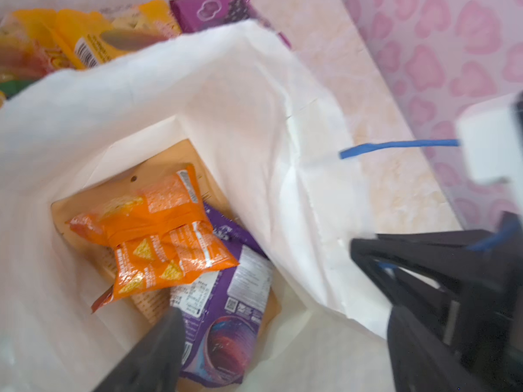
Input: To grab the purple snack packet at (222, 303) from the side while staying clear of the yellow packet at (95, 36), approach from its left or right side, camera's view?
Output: Right.
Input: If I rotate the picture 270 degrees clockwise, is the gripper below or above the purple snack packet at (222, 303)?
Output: Above.
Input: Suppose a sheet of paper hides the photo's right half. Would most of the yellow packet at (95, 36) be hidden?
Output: No.
